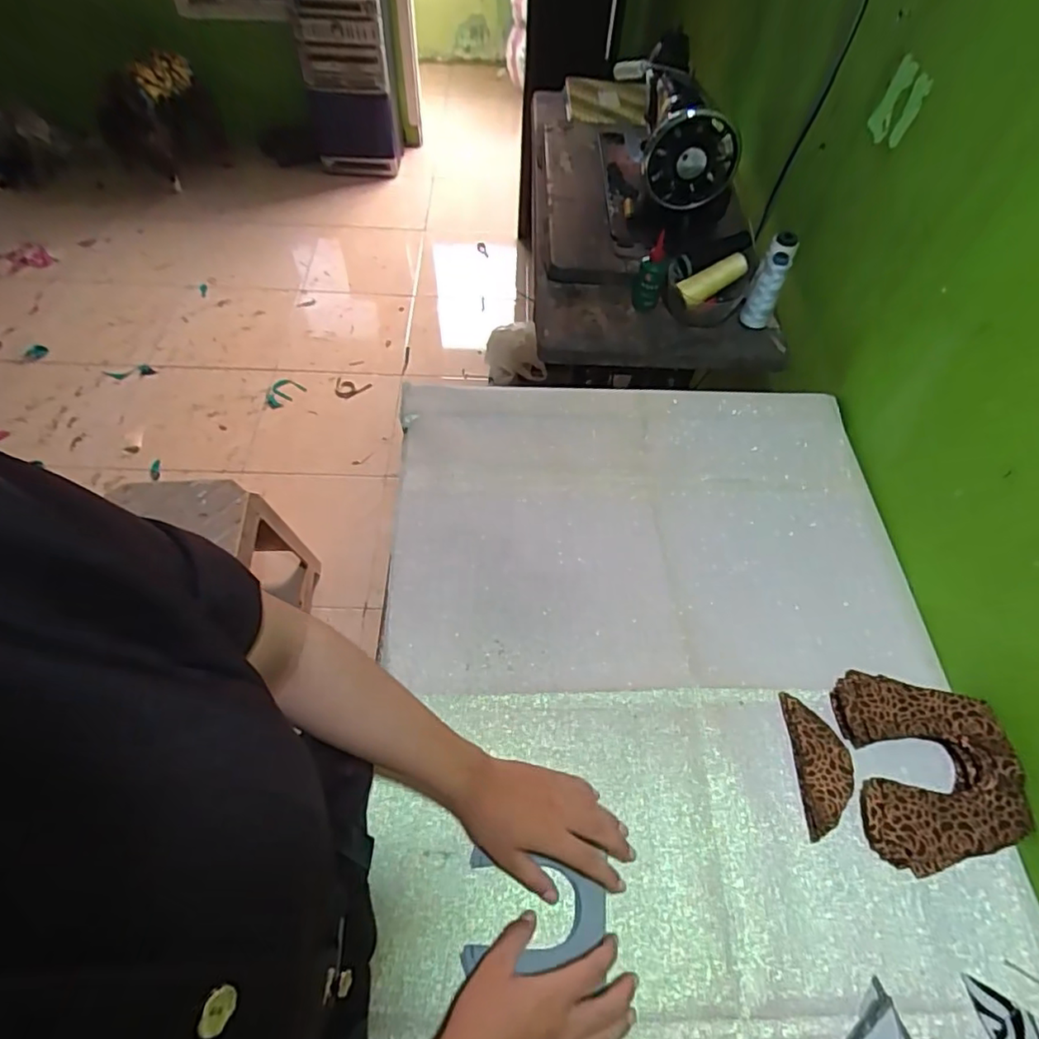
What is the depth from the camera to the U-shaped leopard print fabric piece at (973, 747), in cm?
55.2
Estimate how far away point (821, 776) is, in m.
0.552
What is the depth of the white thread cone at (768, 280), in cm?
89.9
